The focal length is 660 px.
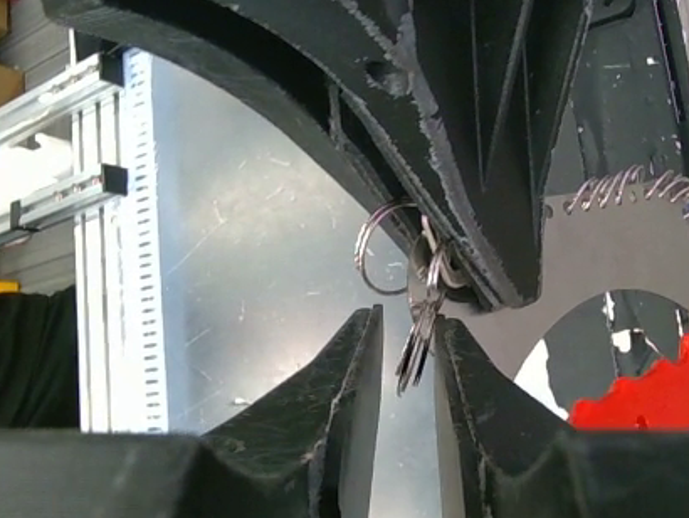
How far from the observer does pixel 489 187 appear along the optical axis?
14.7 cm

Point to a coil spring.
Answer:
(641, 197)

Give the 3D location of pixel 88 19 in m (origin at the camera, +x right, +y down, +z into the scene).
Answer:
(-0.042, -0.040, 0.114)

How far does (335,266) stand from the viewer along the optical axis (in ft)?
1.694

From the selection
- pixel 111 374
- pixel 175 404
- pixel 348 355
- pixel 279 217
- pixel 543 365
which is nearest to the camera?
pixel 348 355

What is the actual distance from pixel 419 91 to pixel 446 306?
0.198 ft

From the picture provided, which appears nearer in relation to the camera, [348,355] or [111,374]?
[348,355]

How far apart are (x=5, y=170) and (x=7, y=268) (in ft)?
5.061

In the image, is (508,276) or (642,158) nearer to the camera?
(508,276)

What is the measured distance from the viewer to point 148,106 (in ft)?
2.178

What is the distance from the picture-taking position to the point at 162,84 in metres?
0.655

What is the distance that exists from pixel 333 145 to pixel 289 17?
0.042m

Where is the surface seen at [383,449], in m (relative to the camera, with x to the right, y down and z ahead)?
(0.029, 0.139, 0.481)

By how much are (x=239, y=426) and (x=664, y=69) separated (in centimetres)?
39.2

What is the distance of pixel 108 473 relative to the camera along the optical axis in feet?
0.114

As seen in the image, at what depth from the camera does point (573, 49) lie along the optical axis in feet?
0.481

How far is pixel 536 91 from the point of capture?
154mm

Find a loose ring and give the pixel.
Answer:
[380, 248]

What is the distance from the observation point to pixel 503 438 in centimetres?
7.7
